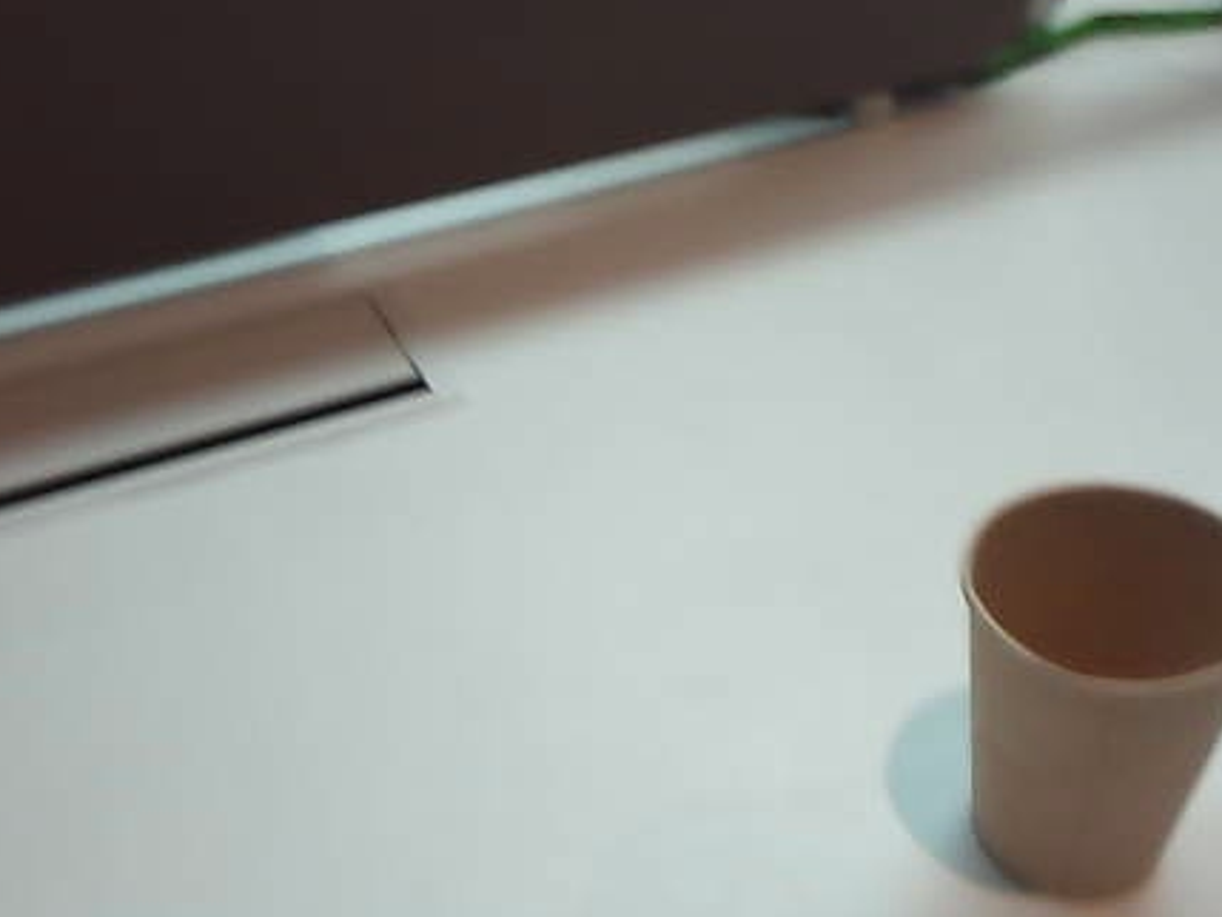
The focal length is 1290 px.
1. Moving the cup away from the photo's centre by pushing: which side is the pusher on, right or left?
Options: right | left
left
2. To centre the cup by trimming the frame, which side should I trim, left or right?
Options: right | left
left
